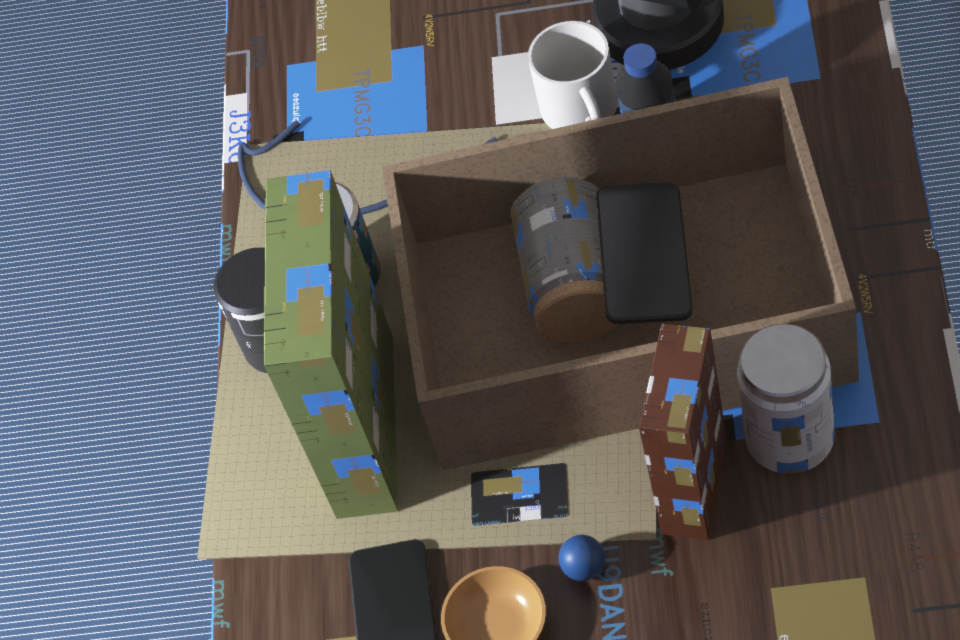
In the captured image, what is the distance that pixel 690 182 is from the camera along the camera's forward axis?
2086 mm

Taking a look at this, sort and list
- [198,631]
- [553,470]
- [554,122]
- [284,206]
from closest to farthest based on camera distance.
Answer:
[284,206]
[553,470]
[554,122]
[198,631]

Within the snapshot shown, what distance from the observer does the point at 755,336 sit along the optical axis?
72.20 inches

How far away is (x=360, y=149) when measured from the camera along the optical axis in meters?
2.183

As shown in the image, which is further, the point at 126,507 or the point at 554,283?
the point at 126,507

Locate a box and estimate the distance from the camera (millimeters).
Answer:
(329, 344), 1739 millimeters

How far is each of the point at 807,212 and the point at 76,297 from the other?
4.434 ft

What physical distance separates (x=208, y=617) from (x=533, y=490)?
0.898 metres

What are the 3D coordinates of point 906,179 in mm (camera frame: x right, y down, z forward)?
(402, -132, 2057)

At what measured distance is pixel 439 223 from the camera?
6.830ft

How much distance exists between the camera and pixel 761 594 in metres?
1.852

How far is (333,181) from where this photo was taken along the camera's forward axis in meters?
1.842

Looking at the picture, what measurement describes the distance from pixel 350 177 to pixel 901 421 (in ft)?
1.977

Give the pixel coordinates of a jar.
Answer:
(562, 258)

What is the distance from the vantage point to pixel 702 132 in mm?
2025

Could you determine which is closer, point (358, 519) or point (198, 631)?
point (358, 519)

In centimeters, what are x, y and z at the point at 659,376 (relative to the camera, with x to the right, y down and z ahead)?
(14.5, 4.6, 176.6)

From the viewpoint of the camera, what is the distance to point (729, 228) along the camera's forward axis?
2.054 m

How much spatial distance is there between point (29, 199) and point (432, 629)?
4.814ft
